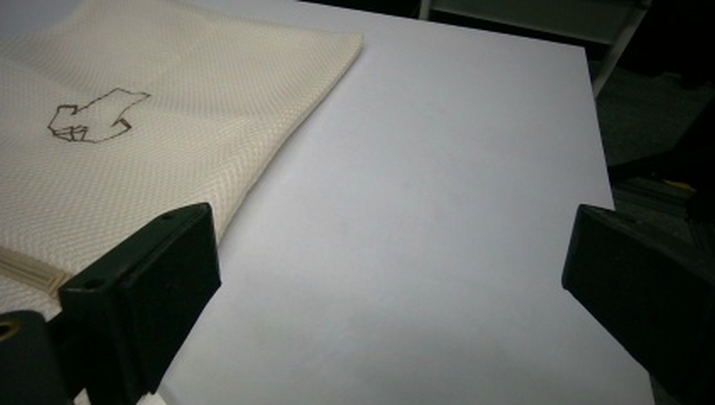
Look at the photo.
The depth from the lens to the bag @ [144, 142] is 24.6 cm.
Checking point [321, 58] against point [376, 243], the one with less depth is point [376, 243].
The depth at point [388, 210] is 21.8 cm.
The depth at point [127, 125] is 25.6 cm.
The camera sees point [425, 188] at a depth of 23.1 cm.
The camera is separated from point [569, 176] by 24.3 cm.
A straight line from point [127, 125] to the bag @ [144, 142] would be 2.5 cm long.
